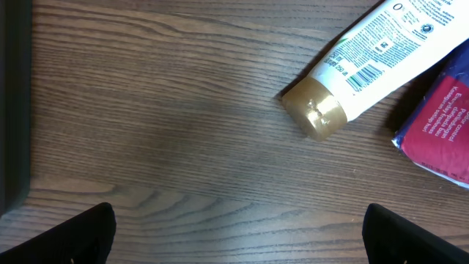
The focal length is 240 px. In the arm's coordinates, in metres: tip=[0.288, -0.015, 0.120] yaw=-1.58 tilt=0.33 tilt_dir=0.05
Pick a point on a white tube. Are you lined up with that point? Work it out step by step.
White tube: at (412, 30)
Where the gripper would land: (236, 150)
Error right in the picture ≈ 0.128 m
Error up in the picture ≈ 0.099 m
Picture right, in the arm's axes = (cos(yaw), sin(yaw)) = (cos(-1.58), sin(-1.58)) = (-0.009, -1.000)
Picture up, in the arm's axes = (-sin(yaw), cos(yaw)) = (1.000, -0.009)
Move = error right · picture right + error up · picture up = 0.128 · (-0.009, -1.000) + 0.099 · (1.000, -0.009) = (0.098, -0.129) m
Target = tip + move = (0.288, -0.015) + (0.098, -0.129) = (0.386, -0.144) m
Distance to move = √(0.098² + (-0.129)²) = 0.162 m
Lined up (within 0.02 m)? 0.162 ≥ 0.02, so no
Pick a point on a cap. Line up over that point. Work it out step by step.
Cap: at (313, 107)
Where the gripper would land: (236, 150)
Error right in the picture ≈ 0.056 m
Error up in the picture ≈ 0.043 m
Picture right, in the arm's axes = (cos(yaw), sin(yaw)) = (cos(-1.58), sin(-1.58)) = (-0.009, -1.000)
Picture up, in the arm's axes = (-sin(yaw), cos(yaw)) = (1.000, -0.009)
Move = error right · picture right + error up · picture up = 0.056 · (-0.009, -1.000) + 0.043 · (1.000, -0.009) = (0.042, -0.056) m
Target = tip + move = (0.288, -0.015) + (0.042, -0.056) = (0.330, -0.071) m
Distance to move = √(0.042² + (-0.056)²) = 0.070 m
Lined up already (within 0.02 m)? 0.070 ≥ 0.02, so no
